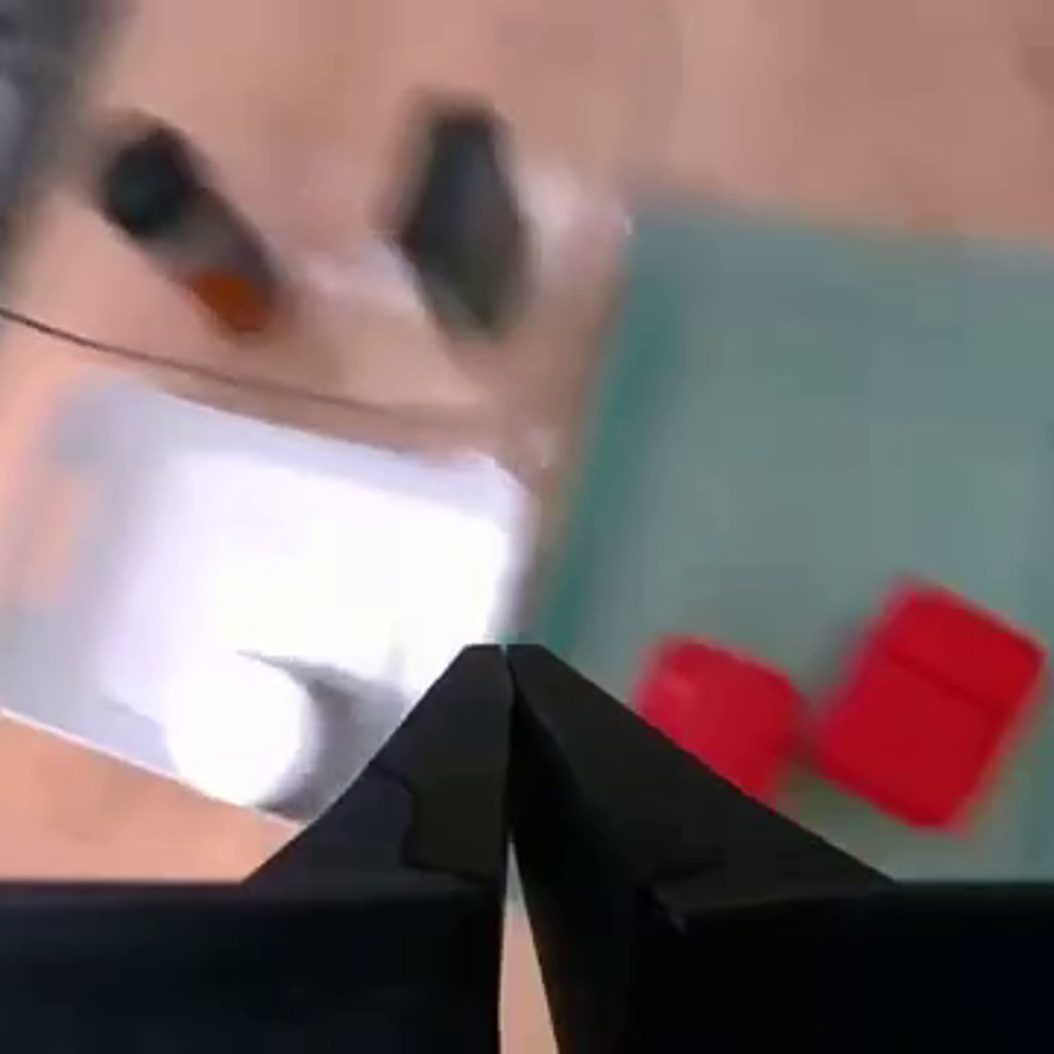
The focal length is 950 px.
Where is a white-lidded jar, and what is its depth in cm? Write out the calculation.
Position in the image: (232, 718)
Opposite edges: (162, 730), (320, 730)
Span in the image = 320 − 162 = 158 px
Real span ≈ 4.9 cm
Depth = focal length × real span / span in the image = 950 × 4.9 / 158 = 29.5 cm
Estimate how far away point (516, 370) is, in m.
0.41
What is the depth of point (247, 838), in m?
0.40
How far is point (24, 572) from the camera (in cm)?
38.7
